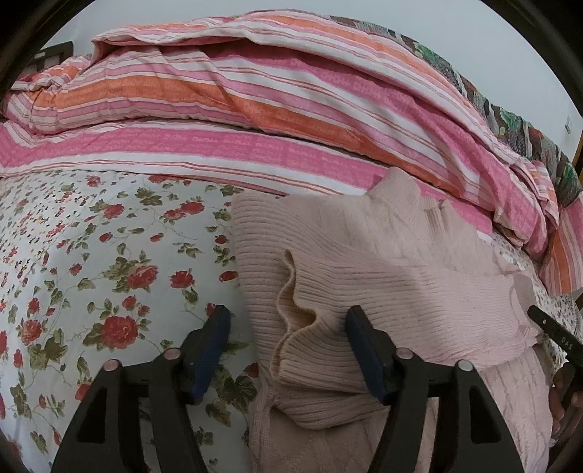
1. is there a floral sheet here
yes
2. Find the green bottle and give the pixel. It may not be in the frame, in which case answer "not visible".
not visible
